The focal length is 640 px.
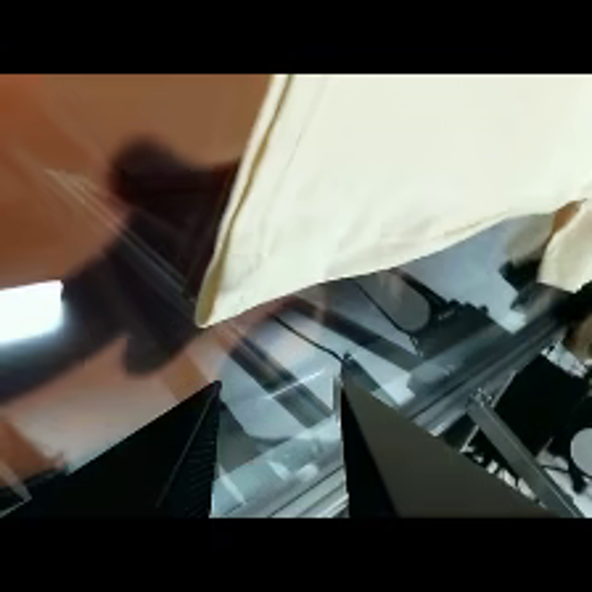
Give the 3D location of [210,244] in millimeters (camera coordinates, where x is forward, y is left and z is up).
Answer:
(247, 26, 24)

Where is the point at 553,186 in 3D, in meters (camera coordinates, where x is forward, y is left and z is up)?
(0.420, -0.184, 0.079)

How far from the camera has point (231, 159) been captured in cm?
22.5

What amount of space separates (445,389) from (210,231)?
0.449 metres

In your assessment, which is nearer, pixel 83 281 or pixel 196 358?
pixel 83 281

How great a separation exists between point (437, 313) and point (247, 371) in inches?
8.52

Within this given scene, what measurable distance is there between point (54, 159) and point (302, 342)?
0.694 ft

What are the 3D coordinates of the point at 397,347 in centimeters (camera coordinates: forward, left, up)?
(47.7, -9.1, -3.1)

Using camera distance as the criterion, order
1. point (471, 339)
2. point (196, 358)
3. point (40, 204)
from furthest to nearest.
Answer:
point (471, 339) → point (196, 358) → point (40, 204)

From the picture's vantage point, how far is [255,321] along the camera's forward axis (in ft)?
1.019

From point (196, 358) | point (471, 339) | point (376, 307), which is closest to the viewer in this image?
point (196, 358)

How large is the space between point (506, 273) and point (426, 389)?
0.130 metres

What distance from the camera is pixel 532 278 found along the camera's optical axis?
634 mm

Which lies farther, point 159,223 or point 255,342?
point 255,342

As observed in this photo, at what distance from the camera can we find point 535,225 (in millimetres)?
521

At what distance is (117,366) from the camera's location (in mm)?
256

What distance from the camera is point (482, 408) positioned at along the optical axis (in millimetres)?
634

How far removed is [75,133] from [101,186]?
0.071 ft

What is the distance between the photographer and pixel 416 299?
0.448 m

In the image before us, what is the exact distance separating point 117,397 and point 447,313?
325 millimetres

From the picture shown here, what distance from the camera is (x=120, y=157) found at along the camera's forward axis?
0.623 ft

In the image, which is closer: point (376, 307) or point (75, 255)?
point (75, 255)

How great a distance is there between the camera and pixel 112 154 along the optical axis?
0.187 metres
